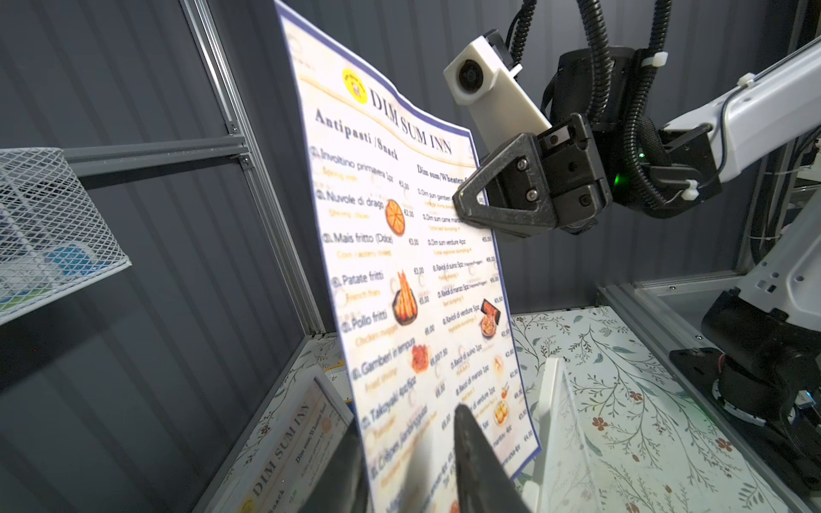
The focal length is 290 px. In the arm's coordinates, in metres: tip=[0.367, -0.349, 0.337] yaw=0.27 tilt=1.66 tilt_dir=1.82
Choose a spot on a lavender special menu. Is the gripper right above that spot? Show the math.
Lavender special menu: pixel (411, 266)
Spot straight below the gripper: (424, 463)
Offset right in the picture ≈ 0.008 m (as if seen from straight overhead; perspective puts the point's pixel left of the landing spot)
Offset up in the picture ≈ 0.045 m
Picture right, in the arm's axes = (cos(yaw), sin(yaw)) = (cos(0.27), sin(0.27)) = (0.964, 0.267)
Picture up, in the arm's axes = (-sin(yaw), cos(yaw)) = (-0.267, 0.964)
Move = offset right · picture right + offset up · picture up = 0.008 · (0.964, 0.267) + 0.045 · (-0.267, 0.964) = (-0.004, 0.046) m
Target = tip + move = (0.367, -0.349) + (-0.004, 0.046) = (0.363, -0.303) m
Length of the move = √((-0.004)² + 0.046²) = 0.046 m
Lined up (within 0.02 m)? 0.046 ≥ 0.02, so no
